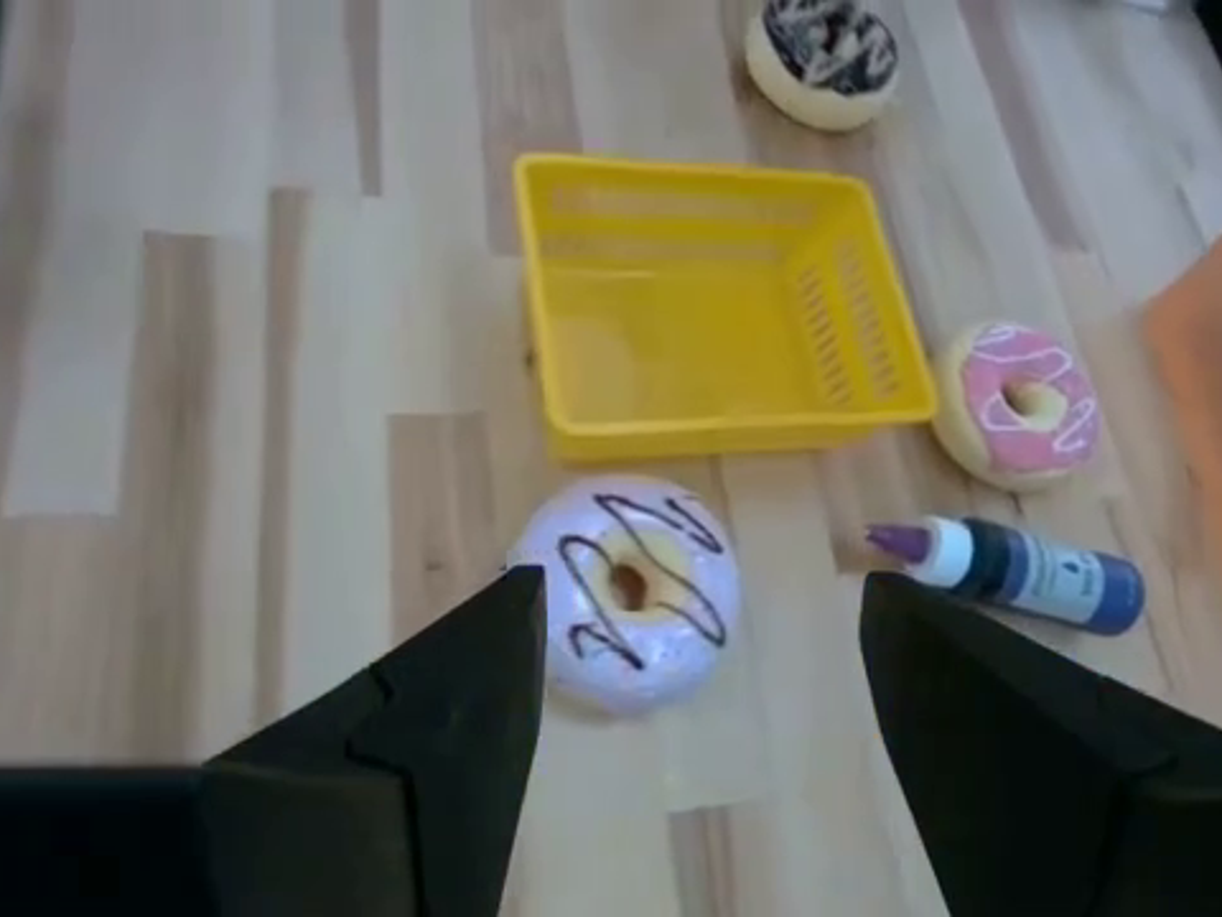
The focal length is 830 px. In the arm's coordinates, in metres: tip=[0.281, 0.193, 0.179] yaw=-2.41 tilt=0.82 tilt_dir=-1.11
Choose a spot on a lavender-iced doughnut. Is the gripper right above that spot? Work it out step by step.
Lavender-iced doughnut: at (635, 592)
Spot straight below the gripper: (505, 742)
Gap right in the picture ≈ 0.041 m
Gap up in the picture ≈ 0.052 m
Picture right, in the arm's axes = (cos(yaw), sin(yaw)) = (cos(-2.41), sin(-2.41)) = (-0.744, -0.668)
Picture up, in the arm's axes = (-sin(yaw), cos(yaw)) = (0.668, -0.744)
Move = gap right * picture right + gap up * picture up = 0.041 * (-0.744, -0.668) + 0.052 * (0.668, -0.744) = (0.004, -0.066) m
Goal = tip + move = (0.281, 0.193) + (0.004, -0.066) = (0.285, 0.127) m
Length of the move = sqrt(0.004^2 + (-0.066)^2) = 0.066 m
Lined up (within 0.02 m)? 0.066 >= 0.02, so no
